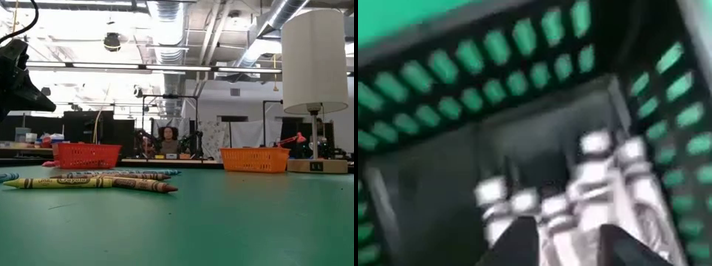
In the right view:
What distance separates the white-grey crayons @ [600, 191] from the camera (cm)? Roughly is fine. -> 14
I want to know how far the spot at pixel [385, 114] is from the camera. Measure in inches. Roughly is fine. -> 5
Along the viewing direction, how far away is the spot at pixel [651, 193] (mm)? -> 137
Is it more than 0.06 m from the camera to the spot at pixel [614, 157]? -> yes
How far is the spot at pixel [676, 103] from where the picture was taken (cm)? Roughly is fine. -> 12
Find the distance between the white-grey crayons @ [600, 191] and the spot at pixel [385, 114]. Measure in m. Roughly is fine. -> 0.06
